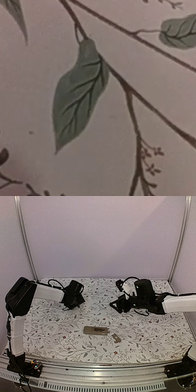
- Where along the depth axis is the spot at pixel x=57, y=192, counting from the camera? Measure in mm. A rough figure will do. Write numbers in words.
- One hundred five millimetres.
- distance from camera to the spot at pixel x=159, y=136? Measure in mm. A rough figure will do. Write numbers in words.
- One hundred nineteen millimetres.
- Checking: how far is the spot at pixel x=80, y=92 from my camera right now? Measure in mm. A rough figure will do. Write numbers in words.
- One hundred seventeen millimetres.
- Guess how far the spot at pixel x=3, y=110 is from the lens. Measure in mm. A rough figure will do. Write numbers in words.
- One hundred nine millimetres.
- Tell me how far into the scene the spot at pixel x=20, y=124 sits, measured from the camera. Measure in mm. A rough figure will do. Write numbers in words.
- One hundred nine millimetres.
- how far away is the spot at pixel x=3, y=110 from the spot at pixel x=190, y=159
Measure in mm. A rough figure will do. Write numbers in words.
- Sixty-seven millimetres.
